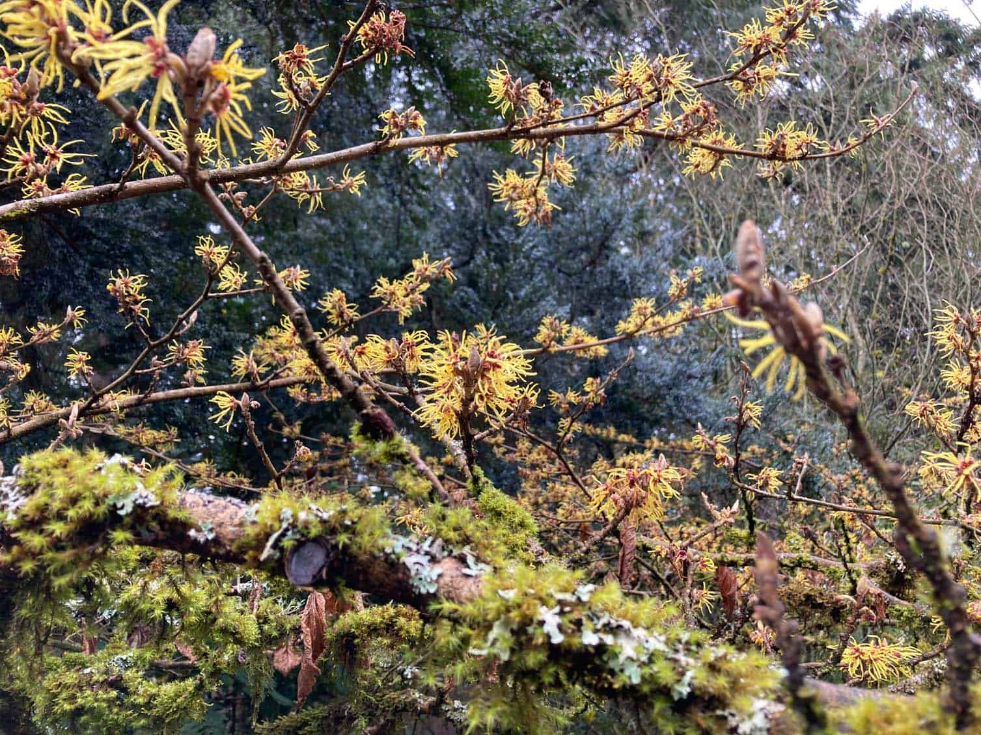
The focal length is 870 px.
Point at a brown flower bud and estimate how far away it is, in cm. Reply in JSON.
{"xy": [750, 252], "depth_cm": 20.4}
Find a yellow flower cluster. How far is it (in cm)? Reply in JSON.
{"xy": [474, 379], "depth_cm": 32.1}
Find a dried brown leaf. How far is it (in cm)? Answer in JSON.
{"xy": [311, 644], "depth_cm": 37.1}
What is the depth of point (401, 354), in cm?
39.8
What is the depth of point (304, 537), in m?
0.276
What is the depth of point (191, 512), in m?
0.288
